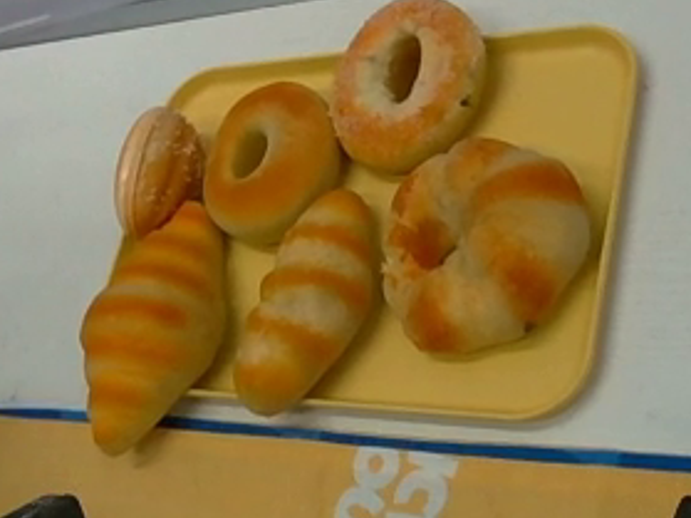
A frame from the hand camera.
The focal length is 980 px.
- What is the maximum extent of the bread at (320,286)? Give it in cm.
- 12.4 centimeters
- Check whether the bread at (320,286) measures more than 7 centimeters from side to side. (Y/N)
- N
